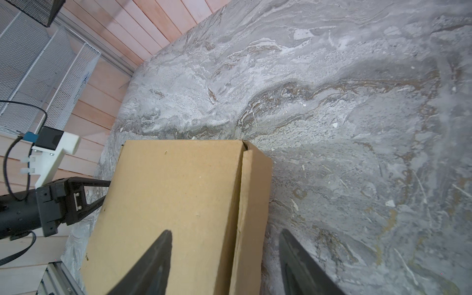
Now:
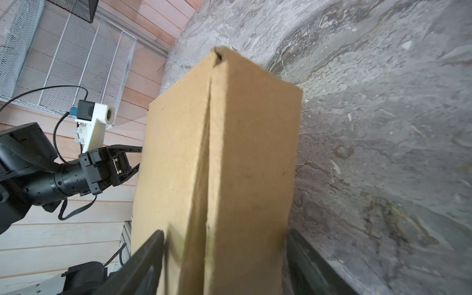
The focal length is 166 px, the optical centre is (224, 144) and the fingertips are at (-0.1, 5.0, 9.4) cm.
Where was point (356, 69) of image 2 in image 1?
[306, 133]
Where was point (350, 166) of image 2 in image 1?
[305, 205]
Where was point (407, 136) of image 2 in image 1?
[338, 186]
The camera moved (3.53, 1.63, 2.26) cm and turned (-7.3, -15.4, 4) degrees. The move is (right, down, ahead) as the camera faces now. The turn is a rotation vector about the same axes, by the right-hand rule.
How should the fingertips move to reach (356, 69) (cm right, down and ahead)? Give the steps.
Match in image 1: (306, 133)
Lens distortion: small, but non-square pixels can throw off triangulation
Depth by eye ≈ 14.7 cm
Right of the camera ≈ 11.8 cm
Down from the camera ≈ -6.2 cm
From the fingertips = (right, down, depth) - fingertips = (11.8, -6.2, 14.7) - (-0.1, 5.0, 9.4) = (11.9, -11.2, 5.3) cm
Would the fingertips close on that exact spot? no
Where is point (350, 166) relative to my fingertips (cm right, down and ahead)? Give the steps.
Match in image 1: (305, 205)
Lens distortion: small
Corrected for the turn = (305, 205) rotated by (7.3, 15.4, -4) degrees = (370, 183)
Shift in x = 370 - 350 = 20 px
Pixels from centre = 370 - 224 = 146 px
Depth = (focal length * move right - pixels from centre * move ahead) / shift = (166 * 3.53 - 146 * 2.26) / 20 = (585.98 - 329.96) / 20 = 256.02 / 20 = 12.8 cm
Right of the camera = (x - centre x) * depth / focal length = (350 - 224) * 12.8 / 166 = 9.7 cm
Down from the camera = (y - centre y) * depth / focal length = (166 - 144) * 12.8 / 166 = 1.7 cm
From the fingertips = (right, down, depth) - fingertips = (9.7, 1.7, 12.8) - (-0.1, 5.0, 9.4) = (9.8, -3.3, 3.4) cm
Would the fingertips close on that exact spot? no
